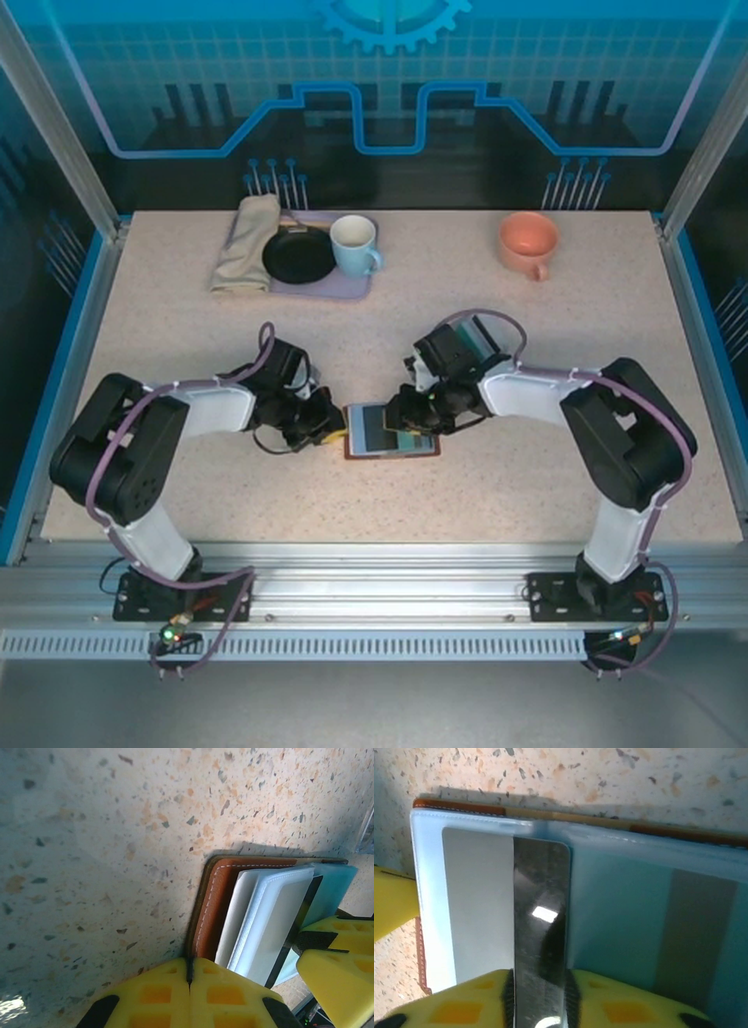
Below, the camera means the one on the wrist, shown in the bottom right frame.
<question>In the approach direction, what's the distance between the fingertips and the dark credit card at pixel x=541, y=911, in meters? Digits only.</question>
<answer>0.010</answer>
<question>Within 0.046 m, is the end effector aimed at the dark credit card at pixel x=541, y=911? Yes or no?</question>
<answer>Yes.</answer>
